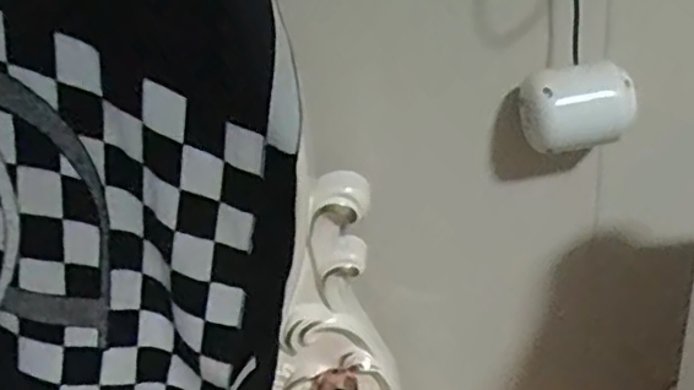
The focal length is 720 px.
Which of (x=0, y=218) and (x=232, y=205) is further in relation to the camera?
(x=232, y=205)

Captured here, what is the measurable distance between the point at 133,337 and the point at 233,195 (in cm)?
16.1

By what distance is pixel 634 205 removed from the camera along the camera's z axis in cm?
72.6

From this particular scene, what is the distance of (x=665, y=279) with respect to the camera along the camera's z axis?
73.6 cm

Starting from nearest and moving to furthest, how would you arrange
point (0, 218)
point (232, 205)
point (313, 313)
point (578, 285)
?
point (0, 218) < point (232, 205) < point (313, 313) < point (578, 285)

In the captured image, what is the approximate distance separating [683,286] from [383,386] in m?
0.32

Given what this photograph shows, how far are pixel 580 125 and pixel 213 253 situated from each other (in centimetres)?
31.7

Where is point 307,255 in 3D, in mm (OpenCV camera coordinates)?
(-35, 54, 639)

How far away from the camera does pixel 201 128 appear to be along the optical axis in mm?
549

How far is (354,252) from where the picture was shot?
650 mm

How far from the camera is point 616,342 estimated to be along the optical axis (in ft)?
2.51

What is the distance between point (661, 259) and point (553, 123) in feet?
0.79

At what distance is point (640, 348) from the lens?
2.499 feet

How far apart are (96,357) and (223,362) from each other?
0.11m

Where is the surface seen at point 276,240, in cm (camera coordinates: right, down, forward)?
(-5.8, 3.8, 59.6)

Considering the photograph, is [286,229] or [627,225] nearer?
[286,229]

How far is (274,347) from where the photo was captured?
0.67 metres

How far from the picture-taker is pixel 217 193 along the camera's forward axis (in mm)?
575

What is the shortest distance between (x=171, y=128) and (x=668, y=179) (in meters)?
0.49

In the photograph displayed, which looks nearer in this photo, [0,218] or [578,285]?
[0,218]

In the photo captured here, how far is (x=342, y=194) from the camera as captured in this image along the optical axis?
616mm

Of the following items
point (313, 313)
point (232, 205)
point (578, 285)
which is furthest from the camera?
point (578, 285)

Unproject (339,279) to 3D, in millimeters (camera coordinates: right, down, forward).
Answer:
(-7, 76, 650)
